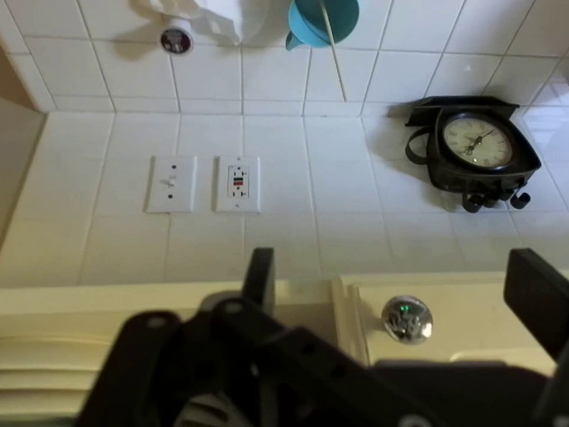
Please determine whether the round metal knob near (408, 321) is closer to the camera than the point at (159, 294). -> Yes
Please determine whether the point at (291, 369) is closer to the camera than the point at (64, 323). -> Yes
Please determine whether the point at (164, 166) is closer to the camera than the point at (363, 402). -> No
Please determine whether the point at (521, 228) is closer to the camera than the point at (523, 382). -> No
